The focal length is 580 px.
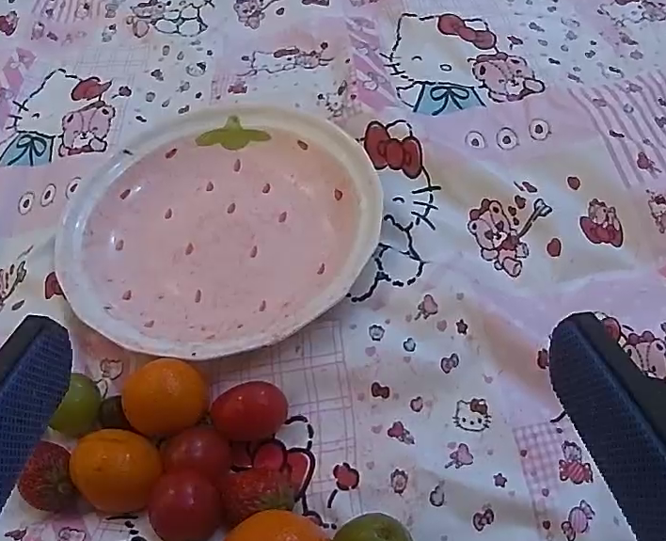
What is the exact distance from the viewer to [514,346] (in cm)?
26.7

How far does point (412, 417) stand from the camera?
268 millimetres

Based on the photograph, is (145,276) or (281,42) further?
(281,42)

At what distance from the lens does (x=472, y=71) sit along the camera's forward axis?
1.337 ft

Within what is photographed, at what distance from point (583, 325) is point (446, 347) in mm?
179

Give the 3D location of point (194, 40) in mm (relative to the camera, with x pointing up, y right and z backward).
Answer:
(207, -128, -490)

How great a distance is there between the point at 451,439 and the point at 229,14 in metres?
0.45

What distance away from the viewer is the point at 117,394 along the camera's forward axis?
0.28m

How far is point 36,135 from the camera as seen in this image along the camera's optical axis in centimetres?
40.2

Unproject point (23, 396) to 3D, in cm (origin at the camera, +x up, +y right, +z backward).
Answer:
(-2.5, -5.4, -9.2)

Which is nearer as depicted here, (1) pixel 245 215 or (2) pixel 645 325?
(2) pixel 645 325

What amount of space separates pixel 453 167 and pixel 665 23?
27.1 cm

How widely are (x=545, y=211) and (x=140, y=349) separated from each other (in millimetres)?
233

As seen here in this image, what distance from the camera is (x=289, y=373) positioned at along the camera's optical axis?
0.29 metres

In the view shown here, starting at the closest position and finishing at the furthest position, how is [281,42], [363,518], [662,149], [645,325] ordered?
[363,518] → [645,325] → [662,149] → [281,42]

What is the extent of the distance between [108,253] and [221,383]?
0.12 meters

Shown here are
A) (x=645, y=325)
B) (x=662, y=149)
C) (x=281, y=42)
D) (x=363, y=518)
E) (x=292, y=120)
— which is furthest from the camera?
(x=281, y=42)

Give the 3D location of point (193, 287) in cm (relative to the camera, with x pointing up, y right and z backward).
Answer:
(-1.1, -8.2, -33.6)

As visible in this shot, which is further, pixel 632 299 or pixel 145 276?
pixel 145 276

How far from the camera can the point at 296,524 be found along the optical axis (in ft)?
0.67

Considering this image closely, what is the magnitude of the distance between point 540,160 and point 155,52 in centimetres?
35.2

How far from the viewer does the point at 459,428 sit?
10.11 inches

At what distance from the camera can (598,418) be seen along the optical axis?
0.09 metres
